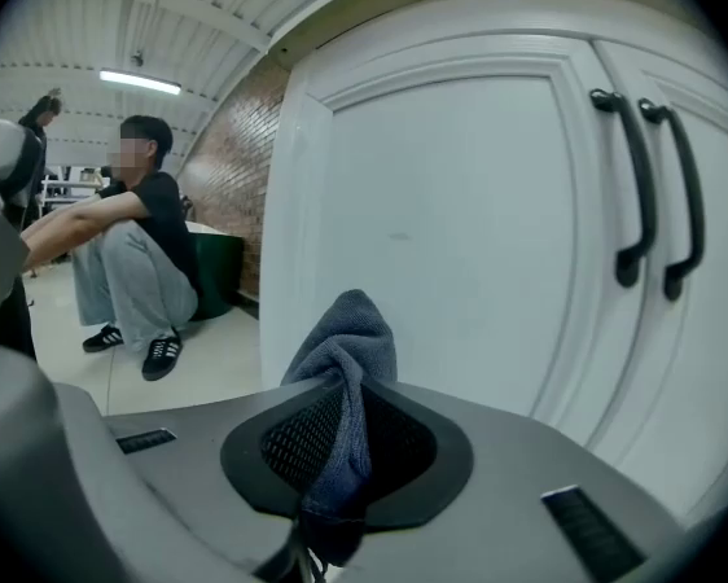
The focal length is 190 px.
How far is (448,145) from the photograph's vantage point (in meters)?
0.107

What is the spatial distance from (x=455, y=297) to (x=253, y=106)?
2.147 meters

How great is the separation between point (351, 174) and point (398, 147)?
0.045m

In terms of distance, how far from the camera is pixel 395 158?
12.8 centimetres

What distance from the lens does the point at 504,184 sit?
3.71 inches

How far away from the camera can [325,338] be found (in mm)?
126

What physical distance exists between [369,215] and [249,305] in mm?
1377

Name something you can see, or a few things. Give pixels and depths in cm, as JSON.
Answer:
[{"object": "cloth", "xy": [351, 347], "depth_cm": 11.6}, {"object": "cabinet", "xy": [459, 231], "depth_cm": 11.4}]

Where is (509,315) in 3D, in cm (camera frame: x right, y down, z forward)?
(8.7, 1.6, 10.3)

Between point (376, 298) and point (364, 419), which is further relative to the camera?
point (376, 298)

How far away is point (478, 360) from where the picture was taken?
115 mm

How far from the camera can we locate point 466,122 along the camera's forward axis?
0.316 feet

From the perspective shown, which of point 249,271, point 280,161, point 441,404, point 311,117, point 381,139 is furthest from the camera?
point 249,271

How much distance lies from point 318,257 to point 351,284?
0.046 metres

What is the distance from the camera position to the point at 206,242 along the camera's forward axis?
0.894 metres

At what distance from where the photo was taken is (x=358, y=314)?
12.9cm

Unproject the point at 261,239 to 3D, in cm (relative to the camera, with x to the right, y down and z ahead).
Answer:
(-65.9, -33.0, 112.8)

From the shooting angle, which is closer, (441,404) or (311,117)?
(441,404)
